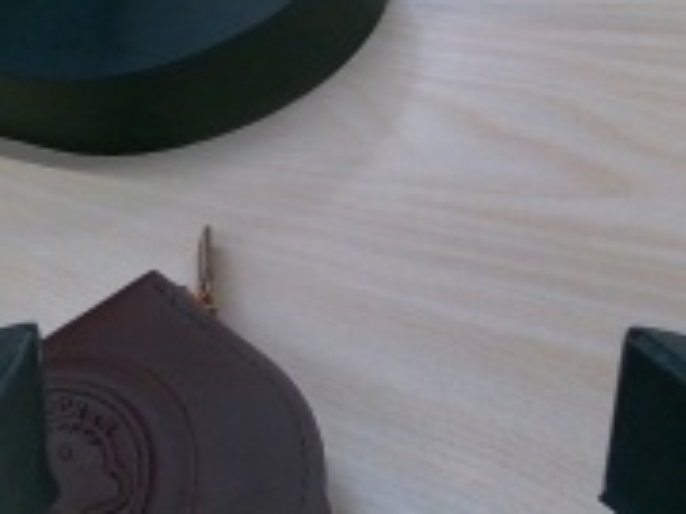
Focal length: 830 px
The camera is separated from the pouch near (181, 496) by 147 millimetres.
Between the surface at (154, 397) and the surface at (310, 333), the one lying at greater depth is the surface at (310, 333).
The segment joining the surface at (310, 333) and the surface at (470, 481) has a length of 54 millimetres.
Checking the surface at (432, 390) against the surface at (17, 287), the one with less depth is the surface at (432, 390).
